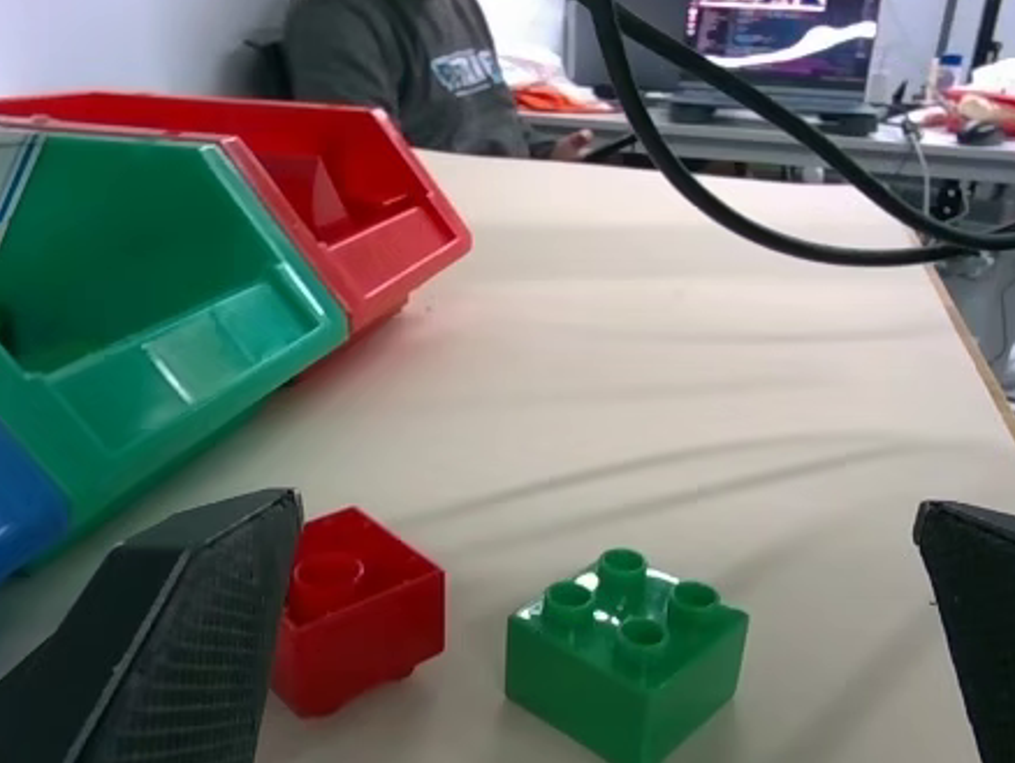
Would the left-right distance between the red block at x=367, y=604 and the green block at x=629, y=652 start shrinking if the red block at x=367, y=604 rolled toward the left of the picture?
no
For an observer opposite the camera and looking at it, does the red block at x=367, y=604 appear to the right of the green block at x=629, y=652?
yes
